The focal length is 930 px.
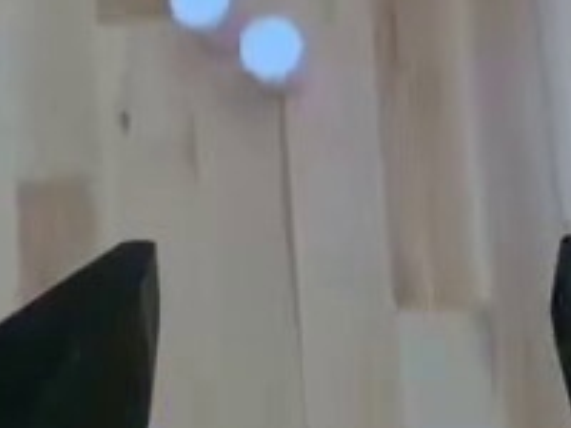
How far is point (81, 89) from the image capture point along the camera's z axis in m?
0.448

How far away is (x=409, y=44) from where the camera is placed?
43.2 cm

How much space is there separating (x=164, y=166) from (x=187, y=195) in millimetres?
18

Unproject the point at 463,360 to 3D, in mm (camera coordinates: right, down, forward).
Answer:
(80, 65, 425)

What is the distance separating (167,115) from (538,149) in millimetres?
174

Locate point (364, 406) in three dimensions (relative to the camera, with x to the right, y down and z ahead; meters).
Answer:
(0.035, 0.086, 0.429)

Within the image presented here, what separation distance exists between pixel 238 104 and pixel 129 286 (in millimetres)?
355

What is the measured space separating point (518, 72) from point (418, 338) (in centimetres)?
13.0

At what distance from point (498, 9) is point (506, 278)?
4.88 inches

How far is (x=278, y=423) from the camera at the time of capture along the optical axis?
0.433 m

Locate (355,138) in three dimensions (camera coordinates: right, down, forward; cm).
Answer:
(3.3, -3.6, 43.3)

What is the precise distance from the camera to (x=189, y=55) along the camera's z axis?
443 mm

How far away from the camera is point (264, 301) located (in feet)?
1.430

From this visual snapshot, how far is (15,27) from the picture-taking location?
45.3 cm

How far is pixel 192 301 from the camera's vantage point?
1.442 feet

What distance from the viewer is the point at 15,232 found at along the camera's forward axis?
17.70 inches

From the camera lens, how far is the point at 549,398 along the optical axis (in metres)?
0.420

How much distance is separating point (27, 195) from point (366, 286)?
0.555ft
